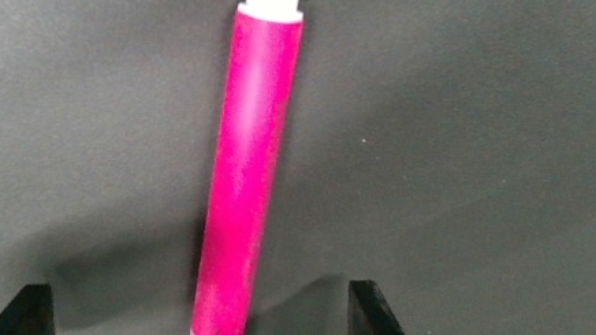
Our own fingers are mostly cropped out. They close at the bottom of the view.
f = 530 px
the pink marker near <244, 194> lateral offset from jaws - 12 millimeters to the right
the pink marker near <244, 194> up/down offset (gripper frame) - 47 millimeters up
